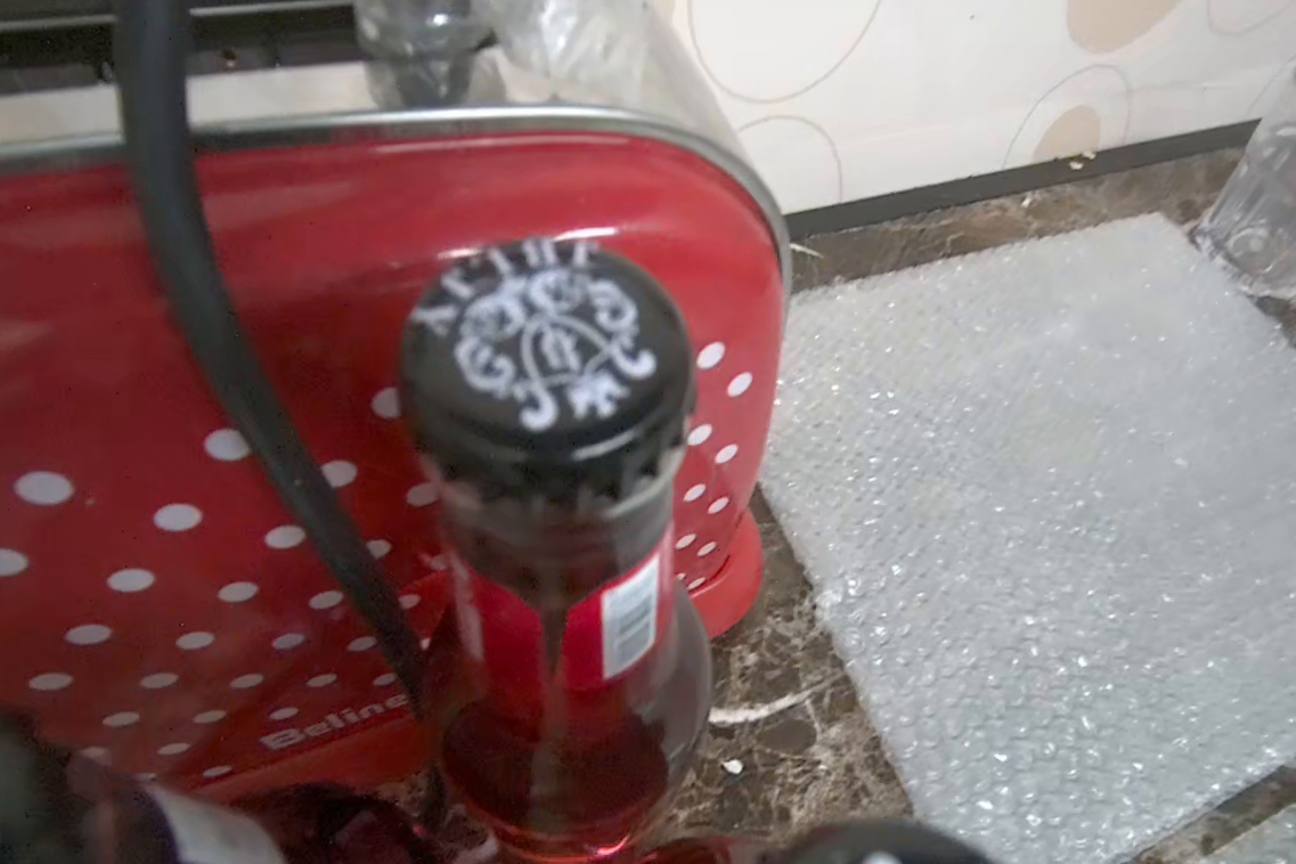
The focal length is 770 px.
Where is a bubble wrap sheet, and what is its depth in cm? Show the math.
Location: (1131, 562)
Opposite edges: (953, 260), (1260, 774)
Size in pixels = √((1260 - 953)² + (774 - 260)²) = 599 px
True size ≈ 25.6 cm
Distance = focal length · true size / size in pixels = 770 · 25.6 / 599 = 32.9 cm
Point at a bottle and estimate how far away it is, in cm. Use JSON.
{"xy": [545, 334], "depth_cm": 6.9}
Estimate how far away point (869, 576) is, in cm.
30.4
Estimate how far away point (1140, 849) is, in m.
0.27
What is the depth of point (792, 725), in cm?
27.5
